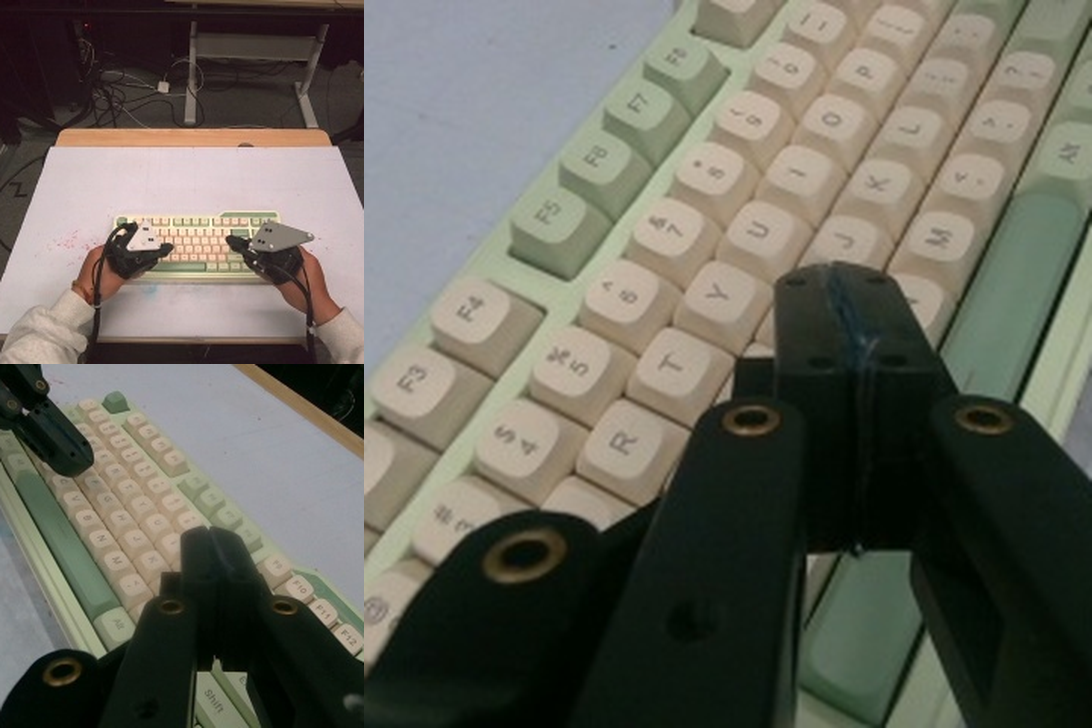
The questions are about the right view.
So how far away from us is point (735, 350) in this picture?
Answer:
approx. 0.142 m
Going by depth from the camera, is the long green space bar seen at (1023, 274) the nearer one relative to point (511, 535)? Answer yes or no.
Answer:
no
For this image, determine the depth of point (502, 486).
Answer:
approx. 0.134 m
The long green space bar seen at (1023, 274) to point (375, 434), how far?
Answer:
approx. 0.137 m
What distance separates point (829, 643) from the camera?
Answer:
approx. 0.110 m
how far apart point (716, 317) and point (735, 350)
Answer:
approx. 0.008 m
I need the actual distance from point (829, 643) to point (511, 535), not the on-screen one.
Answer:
approx. 0.068 m
